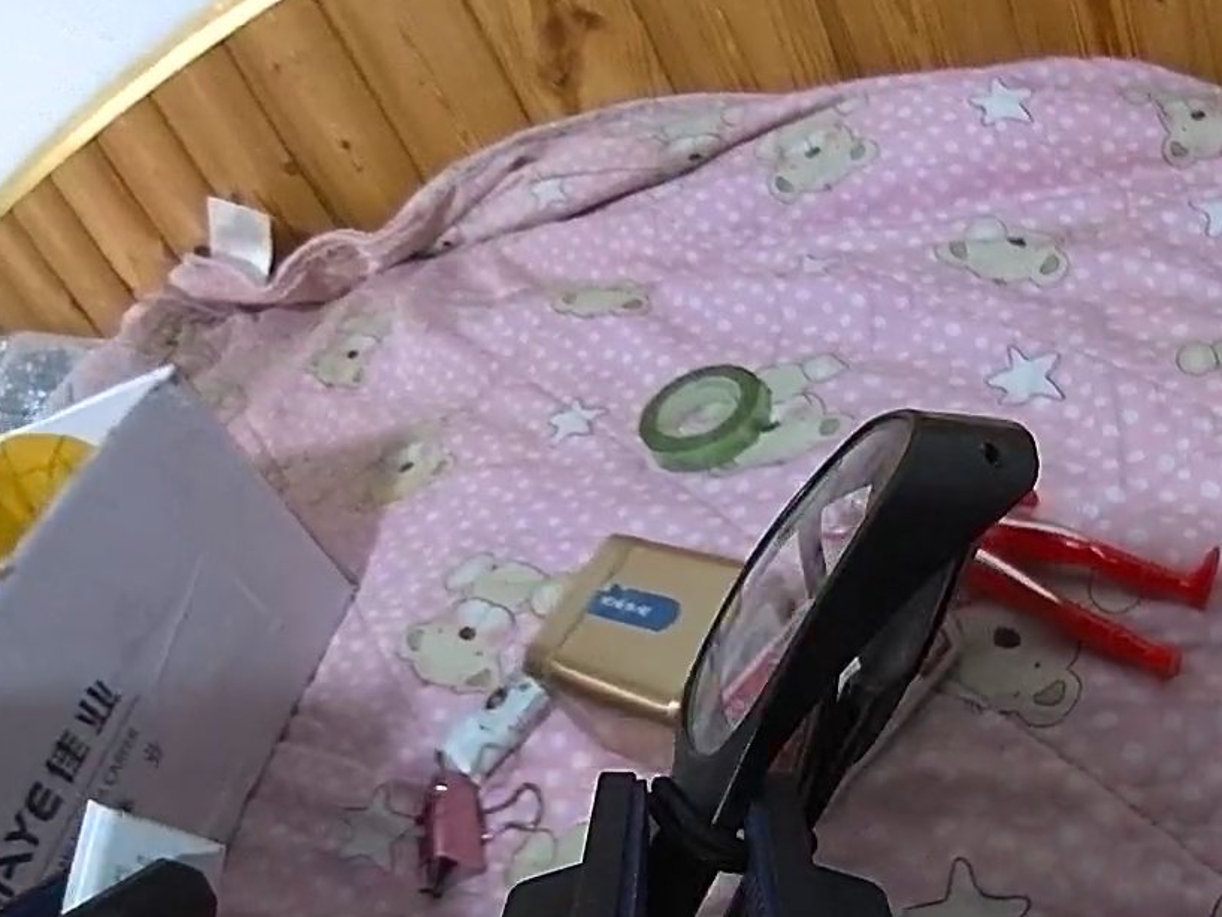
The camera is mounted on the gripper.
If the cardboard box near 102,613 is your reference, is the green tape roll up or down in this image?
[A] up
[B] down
[A] up
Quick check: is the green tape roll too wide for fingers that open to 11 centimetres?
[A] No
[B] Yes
[A] No
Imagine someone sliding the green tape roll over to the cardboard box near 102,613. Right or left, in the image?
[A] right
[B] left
[B] left
